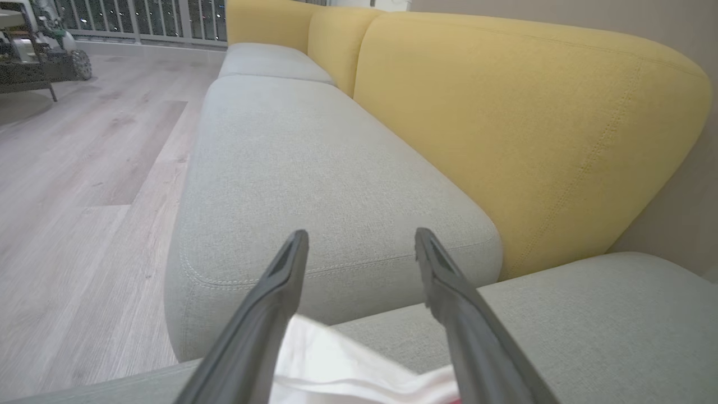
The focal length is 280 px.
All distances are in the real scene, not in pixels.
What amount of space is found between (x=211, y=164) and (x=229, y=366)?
0.53 metres

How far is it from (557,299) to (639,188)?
1.099 ft

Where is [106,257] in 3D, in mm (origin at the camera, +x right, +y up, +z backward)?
(-680, -117, -714)

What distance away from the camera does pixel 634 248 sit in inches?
23.36

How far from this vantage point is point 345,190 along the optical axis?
0.47 m

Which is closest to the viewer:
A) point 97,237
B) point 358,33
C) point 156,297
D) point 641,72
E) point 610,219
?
point 641,72

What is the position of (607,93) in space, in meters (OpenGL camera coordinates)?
(0.372, 0.181, -0.394)

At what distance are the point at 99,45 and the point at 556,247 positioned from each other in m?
4.02

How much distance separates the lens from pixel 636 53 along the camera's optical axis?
378 mm

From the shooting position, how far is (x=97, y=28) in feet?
8.46

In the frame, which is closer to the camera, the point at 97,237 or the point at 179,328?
the point at 179,328

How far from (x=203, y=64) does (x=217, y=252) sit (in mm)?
3297

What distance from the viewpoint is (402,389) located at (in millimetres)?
223

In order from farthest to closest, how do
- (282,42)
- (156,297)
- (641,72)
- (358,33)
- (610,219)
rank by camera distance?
(282,42) > (358,33) > (156,297) > (610,219) > (641,72)

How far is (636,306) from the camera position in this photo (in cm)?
33.9

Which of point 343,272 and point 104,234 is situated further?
point 104,234

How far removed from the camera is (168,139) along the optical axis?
4.297ft

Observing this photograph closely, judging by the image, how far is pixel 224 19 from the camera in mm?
2884

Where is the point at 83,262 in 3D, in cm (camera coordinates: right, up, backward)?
(-72.5, -12.7, -68.8)

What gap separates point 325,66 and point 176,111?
3.100 ft

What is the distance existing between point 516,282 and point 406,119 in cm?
64.7

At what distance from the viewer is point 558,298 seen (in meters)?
0.34

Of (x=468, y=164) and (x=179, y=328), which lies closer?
(x=179, y=328)
